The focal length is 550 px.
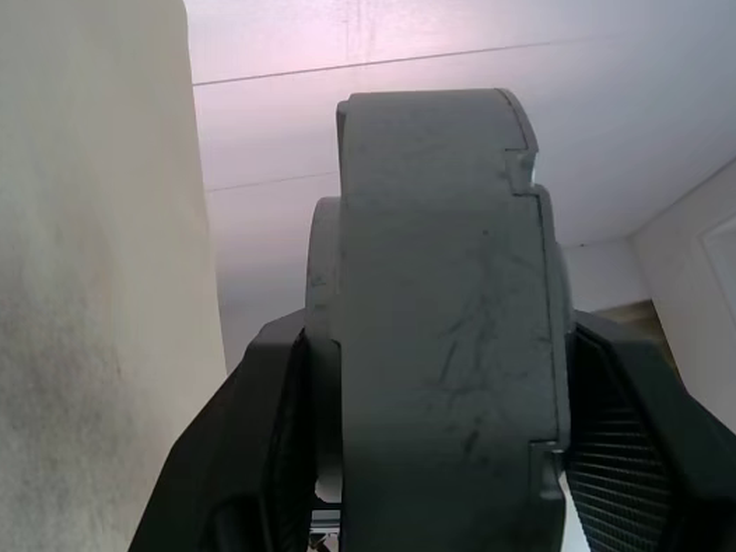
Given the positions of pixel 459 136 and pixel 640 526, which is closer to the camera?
pixel 640 526

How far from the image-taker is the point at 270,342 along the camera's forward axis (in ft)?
0.285

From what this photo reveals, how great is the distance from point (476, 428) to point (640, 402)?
0.021 metres

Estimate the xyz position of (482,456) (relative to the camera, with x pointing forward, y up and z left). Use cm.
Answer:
(7.2, -2.3, -1.5)

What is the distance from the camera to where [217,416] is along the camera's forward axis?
73 mm

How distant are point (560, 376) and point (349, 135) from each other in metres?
0.051

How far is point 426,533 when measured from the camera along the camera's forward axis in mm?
74

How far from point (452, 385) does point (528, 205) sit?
30 millimetres

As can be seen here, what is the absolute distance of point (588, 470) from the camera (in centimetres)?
8.1

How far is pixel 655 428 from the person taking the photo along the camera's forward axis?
0.065 metres

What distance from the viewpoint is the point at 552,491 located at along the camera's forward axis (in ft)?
0.234

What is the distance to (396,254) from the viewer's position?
8.1 centimetres

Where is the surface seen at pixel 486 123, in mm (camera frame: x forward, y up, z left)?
(93, 26, -20)

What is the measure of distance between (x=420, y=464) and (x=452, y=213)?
0.037 metres

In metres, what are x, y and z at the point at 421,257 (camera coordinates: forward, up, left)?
(0.081, 0.003, -0.008)

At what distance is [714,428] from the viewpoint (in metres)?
0.066

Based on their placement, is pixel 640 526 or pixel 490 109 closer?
pixel 640 526

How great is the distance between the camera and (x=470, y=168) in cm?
8.8

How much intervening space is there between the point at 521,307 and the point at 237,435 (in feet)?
0.135
